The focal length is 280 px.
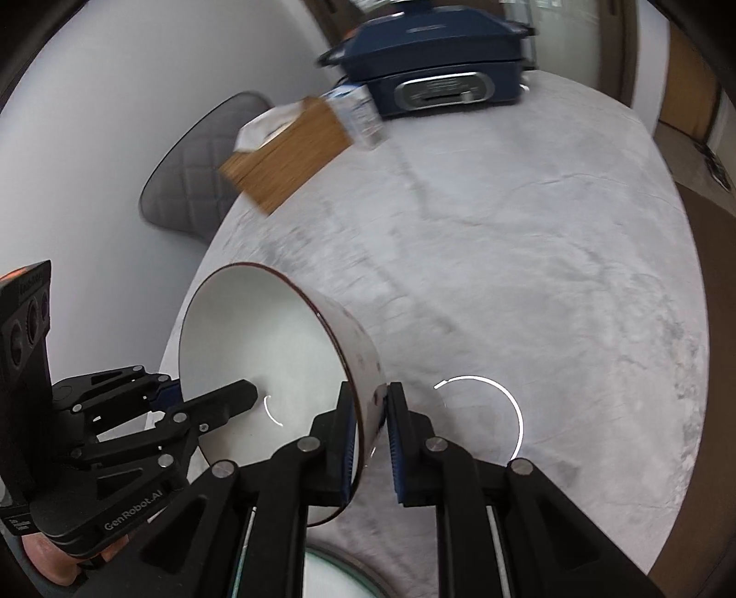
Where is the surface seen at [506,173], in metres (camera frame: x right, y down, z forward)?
(0.181, -0.191, 0.304)

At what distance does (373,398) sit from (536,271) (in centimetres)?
24.0

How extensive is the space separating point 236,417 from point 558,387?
0.848ft

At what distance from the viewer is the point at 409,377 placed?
0.862ft

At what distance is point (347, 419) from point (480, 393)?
18.4 centimetres

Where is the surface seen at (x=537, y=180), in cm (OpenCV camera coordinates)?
(21.6, -17.9, 28.5)

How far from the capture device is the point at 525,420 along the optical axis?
0.211 meters

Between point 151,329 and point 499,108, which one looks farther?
point 151,329

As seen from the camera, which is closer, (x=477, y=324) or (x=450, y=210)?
(x=477, y=324)

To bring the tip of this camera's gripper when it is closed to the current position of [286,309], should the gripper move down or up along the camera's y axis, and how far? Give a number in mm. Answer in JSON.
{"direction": "up", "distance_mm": 41}

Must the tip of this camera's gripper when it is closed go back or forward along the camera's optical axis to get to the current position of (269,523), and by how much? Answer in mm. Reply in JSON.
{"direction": "back", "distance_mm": 83}

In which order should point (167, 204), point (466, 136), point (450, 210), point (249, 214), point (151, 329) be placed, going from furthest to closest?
point (151, 329) → point (167, 204) → point (249, 214) → point (466, 136) → point (450, 210)

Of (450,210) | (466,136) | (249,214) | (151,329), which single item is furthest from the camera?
(151,329)

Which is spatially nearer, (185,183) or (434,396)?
(434,396)

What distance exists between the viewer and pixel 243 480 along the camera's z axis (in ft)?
0.213

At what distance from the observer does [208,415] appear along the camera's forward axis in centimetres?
12.3

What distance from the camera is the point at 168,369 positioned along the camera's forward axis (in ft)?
1.328

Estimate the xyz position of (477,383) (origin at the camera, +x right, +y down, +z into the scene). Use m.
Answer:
(0.099, 0.059, 0.239)

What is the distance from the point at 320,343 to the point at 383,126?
456mm

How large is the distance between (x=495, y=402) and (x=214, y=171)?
849 mm

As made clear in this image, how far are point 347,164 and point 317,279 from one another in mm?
216

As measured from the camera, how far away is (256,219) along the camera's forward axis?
1.456ft

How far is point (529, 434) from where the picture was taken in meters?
0.206

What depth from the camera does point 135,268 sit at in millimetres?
656

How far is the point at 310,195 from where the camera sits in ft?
1.351

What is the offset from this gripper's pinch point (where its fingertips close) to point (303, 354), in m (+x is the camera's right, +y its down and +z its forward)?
(-0.037, -0.017, 0.021)

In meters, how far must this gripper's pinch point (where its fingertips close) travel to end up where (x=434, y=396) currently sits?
0.137
